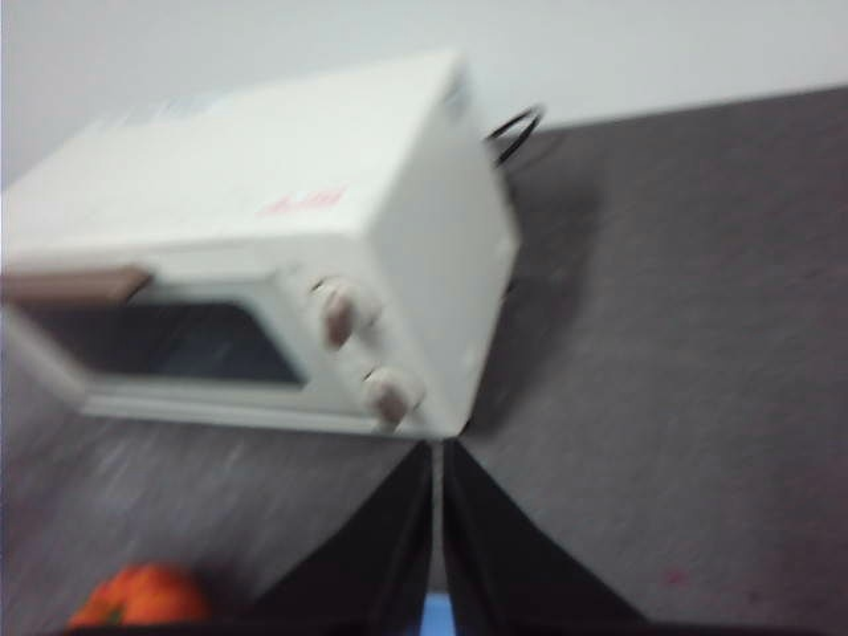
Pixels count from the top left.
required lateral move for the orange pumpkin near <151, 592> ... Left
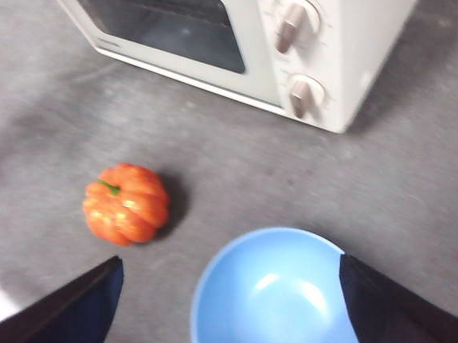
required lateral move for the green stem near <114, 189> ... Left
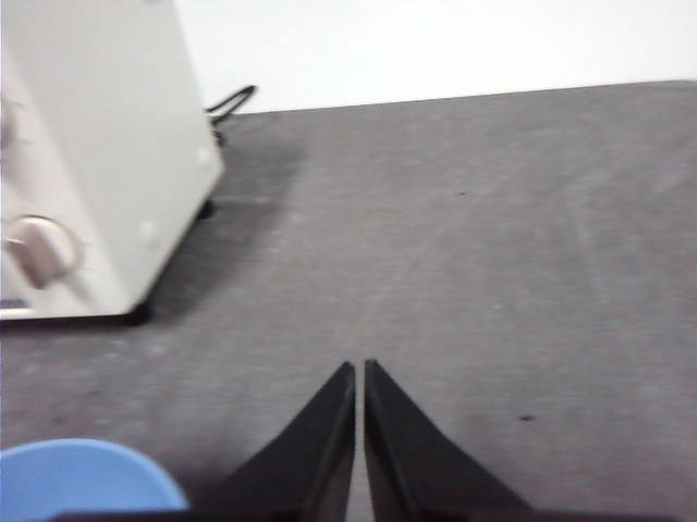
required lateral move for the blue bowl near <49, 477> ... Left
